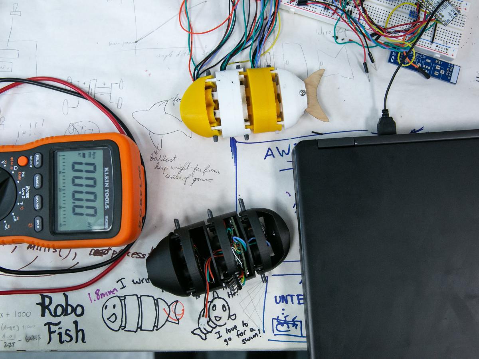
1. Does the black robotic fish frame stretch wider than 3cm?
yes
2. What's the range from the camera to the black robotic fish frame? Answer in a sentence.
It's about 34.2cm away.
